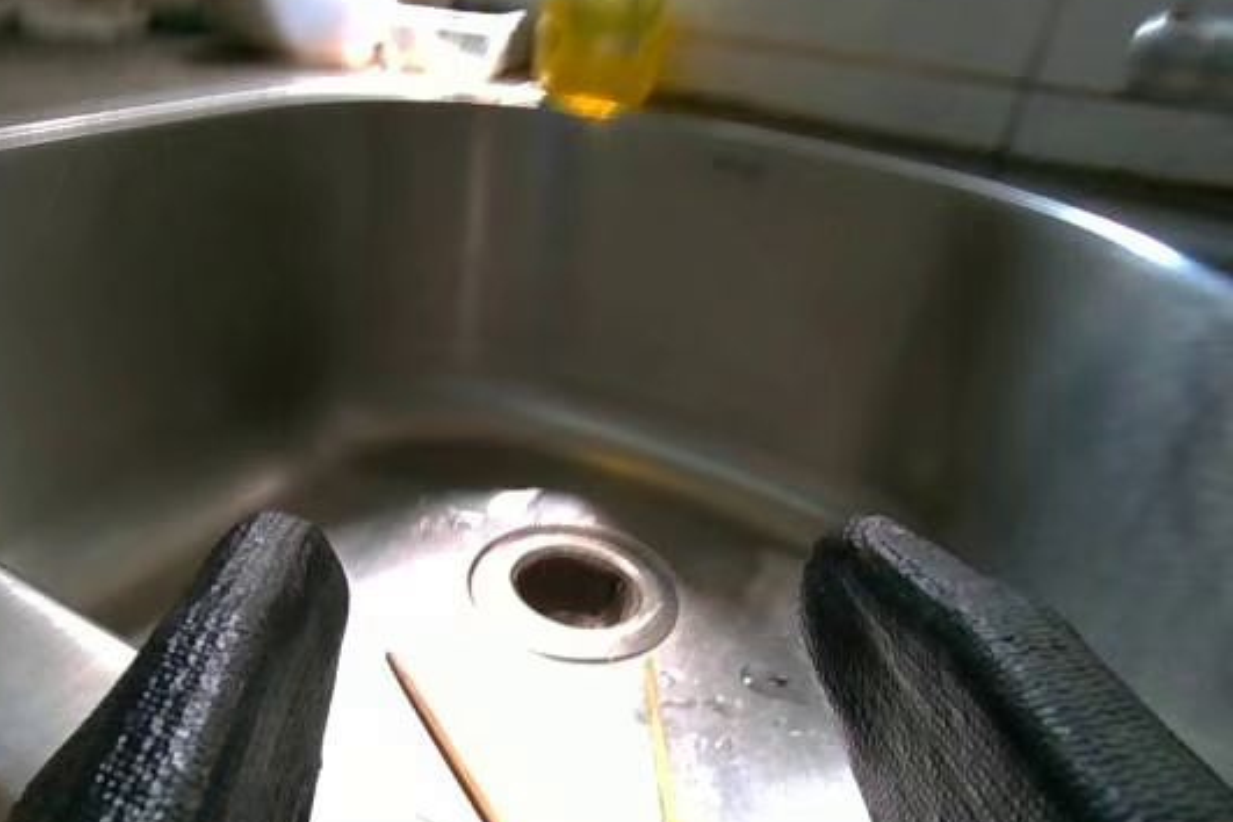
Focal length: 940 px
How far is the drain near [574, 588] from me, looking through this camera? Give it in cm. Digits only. 47.8
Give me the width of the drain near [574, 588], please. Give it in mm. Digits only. 103
